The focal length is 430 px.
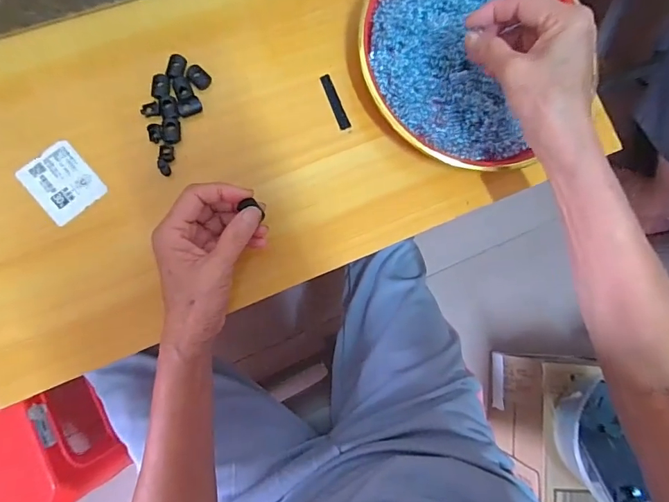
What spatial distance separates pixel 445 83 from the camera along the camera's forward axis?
1.280ft

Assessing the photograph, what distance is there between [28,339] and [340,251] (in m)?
0.257

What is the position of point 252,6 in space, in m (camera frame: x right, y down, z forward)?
(-0.077, -0.227, 0.392)

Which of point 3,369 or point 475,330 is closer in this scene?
point 3,369

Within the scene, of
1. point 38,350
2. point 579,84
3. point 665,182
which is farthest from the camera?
point 665,182

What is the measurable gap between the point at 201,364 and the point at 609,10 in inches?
39.79

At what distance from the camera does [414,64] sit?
1.266 feet

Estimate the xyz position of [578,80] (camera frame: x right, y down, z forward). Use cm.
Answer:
(16.0, -11.2, 28.9)

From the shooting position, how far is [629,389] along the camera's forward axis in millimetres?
319

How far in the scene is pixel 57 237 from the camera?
1.096 ft

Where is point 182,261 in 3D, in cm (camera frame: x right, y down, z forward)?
(-10.7, 0.7, 29.4)

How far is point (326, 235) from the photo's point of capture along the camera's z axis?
14.86 inches

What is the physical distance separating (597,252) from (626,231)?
0.075 feet

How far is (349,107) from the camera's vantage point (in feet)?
1.291

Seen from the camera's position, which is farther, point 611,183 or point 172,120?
point 172,120

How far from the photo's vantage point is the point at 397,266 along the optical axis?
0.604 metres

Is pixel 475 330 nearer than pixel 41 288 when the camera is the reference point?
No

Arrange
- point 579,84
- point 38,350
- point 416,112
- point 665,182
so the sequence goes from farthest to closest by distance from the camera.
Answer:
point 665,182, point 416,112, point 38,350, point 579,84

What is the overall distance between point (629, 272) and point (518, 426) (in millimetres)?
600

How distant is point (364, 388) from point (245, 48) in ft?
1.302

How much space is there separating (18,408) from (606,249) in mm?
677

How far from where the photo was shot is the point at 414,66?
38.6cm

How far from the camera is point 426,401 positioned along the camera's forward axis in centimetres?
48.9
